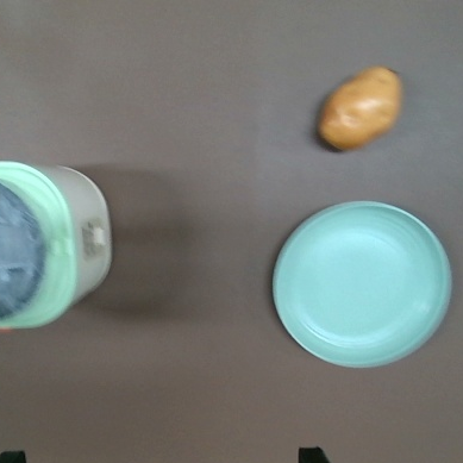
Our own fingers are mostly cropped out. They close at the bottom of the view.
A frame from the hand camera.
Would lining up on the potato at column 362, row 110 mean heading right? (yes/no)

Yes.

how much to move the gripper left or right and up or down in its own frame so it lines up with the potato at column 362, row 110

18 centimeters right and 19 centimeters up.

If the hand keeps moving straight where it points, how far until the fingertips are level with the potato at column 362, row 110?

34 centimeters.

